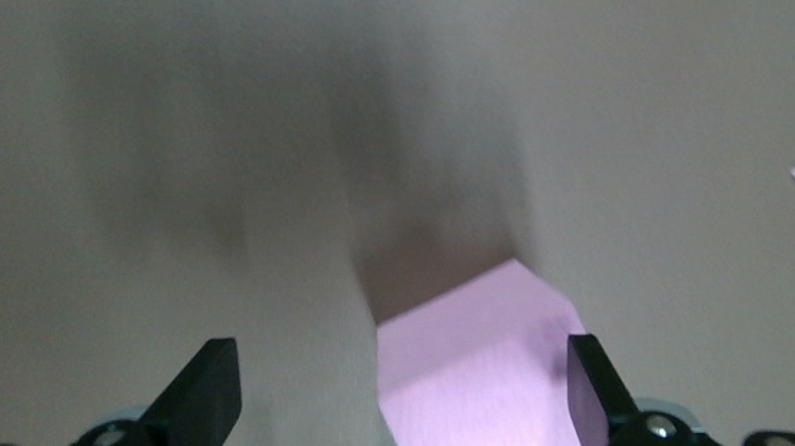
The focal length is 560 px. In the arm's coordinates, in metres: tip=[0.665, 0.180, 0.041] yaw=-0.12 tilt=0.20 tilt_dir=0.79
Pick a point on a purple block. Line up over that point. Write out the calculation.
Purple block: pixel (471, 364)
Going straight down, the gripper lands at: (395, 303)
Offset right in the picture ≈ 0.017 m
Offset up in the picture ≈ -0.002 m
Picture right, in the arm's axes = (cos(yaw), sin(yaw)) = (cos(-0.12), sin(-0.12)) = (0.993, -0.120)
Picture up, in the arm's axes = (-sin(yaw), cos(yaw)) = (0.120, 0.993)
Move = offset right * picture right + offset up * picture up = 0.017 * (0.993, -0.120) + (-0.002) * (0.120, 0.993) = (0.017, -0.004) m
New position = tip + move = (0.665, 0.180) + (0.017, -0.004) = (0.682, 0.176) m
Distance to move = sqrt(0.017^2 + (-0.004)^2) = 0.017 m
Lined up already (within 0.02 m)? 0.017 < 0.02, so yes
